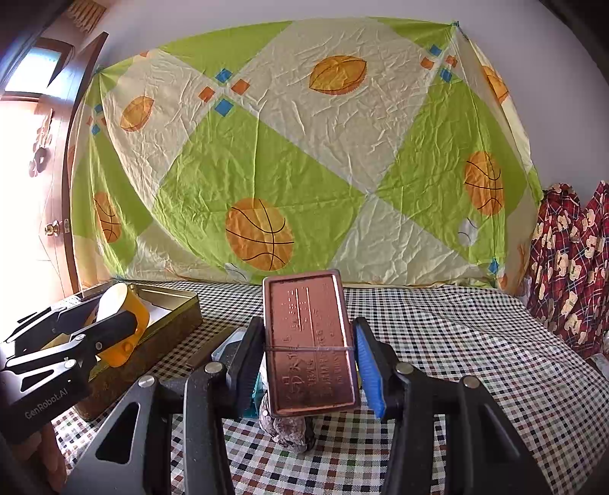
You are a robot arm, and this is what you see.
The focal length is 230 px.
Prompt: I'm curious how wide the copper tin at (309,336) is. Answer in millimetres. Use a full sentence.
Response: The width across the copper tin at (309,336) works out to 41 mm.

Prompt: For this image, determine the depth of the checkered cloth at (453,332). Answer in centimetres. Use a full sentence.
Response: The checkered cloth at (453,332) has a depth from the camera of 30.9 cm.

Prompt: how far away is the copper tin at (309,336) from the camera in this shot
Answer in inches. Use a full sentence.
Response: From the lens, the copper tin at (309,336) is about 4.2 in away.

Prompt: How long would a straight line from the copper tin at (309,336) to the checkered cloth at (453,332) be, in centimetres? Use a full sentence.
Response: The distance of the copper tin at (309,336) from the checkered cloth at (453,332) is about 31.7 cm.

